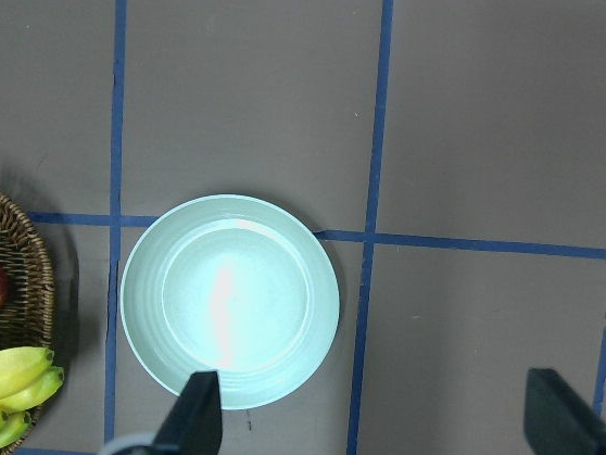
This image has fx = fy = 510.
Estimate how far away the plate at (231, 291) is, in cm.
46.3
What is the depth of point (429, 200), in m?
0.479
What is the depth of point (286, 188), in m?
0.476
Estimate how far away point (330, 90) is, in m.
0.467
